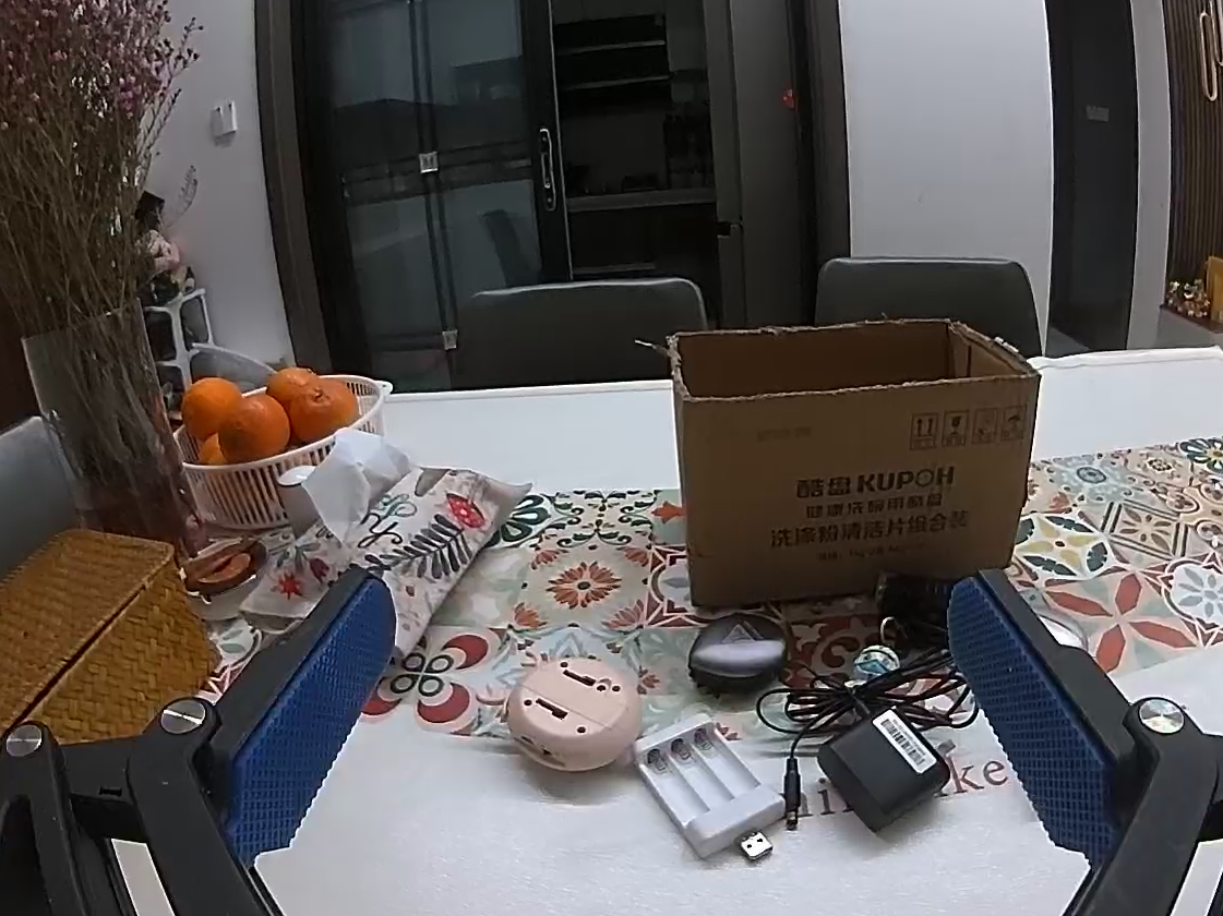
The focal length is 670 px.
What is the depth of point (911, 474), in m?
0.39
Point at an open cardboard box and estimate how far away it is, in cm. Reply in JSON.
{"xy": [854, 462], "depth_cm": 38.6}
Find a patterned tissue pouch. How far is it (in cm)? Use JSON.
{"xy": [396, 528], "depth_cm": 43.1}
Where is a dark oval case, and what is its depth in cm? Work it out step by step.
Location: (736, 648)
Endpoints: (688, 653), (787, 653)
Apparent size = 787 - 688 = 99 px
True size ≈ 5.6 cm
Distance from the camera = focal length · true size / apparent size = 670 · 5.6 / 99 = 37.9 cm
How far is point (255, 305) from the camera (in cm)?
168.8
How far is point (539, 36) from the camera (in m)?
1.54
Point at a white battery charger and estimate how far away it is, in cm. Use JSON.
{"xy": [707, 784], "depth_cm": 28.7}
